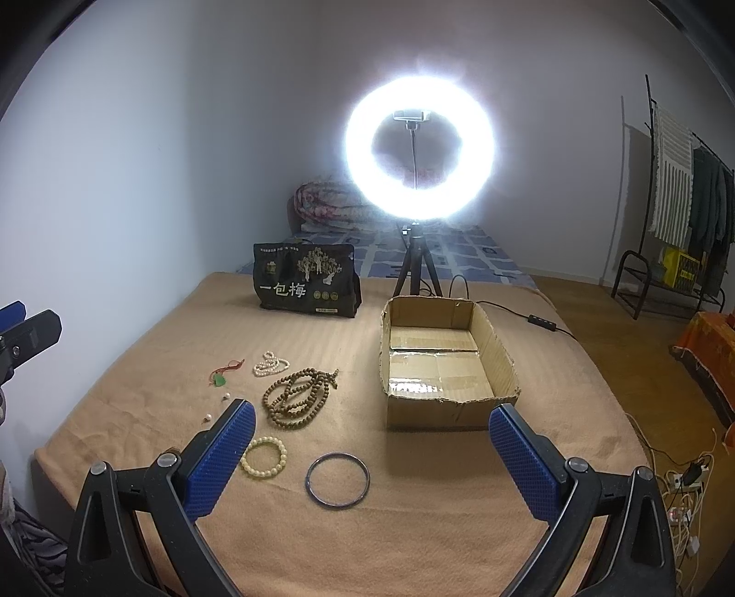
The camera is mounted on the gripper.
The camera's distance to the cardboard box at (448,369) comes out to 0.430 m.
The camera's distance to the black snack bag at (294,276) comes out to 0.581 m.
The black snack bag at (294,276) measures 0.144 m across.
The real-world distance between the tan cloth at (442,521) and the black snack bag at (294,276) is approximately 0.517 m.
